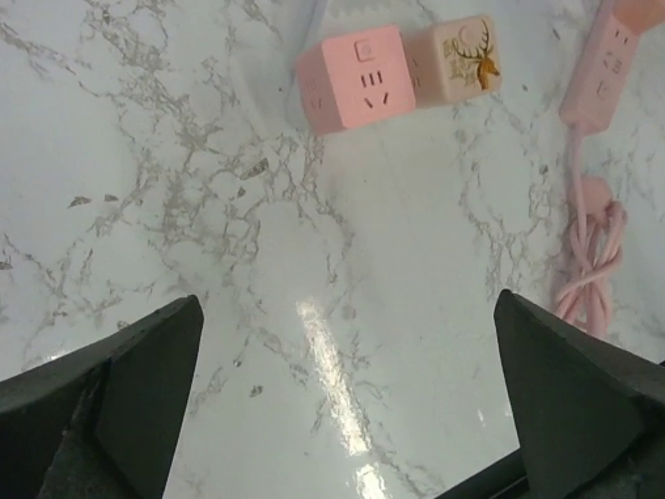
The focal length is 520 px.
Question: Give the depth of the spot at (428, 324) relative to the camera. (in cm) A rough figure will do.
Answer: Its depth is about 43 centimetres.

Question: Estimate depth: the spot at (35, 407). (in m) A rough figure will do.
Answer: 0.07 metres.

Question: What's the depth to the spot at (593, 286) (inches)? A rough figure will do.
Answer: Around 18 inches.

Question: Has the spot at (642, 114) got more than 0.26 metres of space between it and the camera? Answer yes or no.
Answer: yes

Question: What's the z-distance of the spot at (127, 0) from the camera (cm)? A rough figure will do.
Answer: Maybe 39 centimetres.

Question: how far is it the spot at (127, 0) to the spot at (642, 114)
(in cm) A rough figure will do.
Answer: Looks like 52 centimetres.

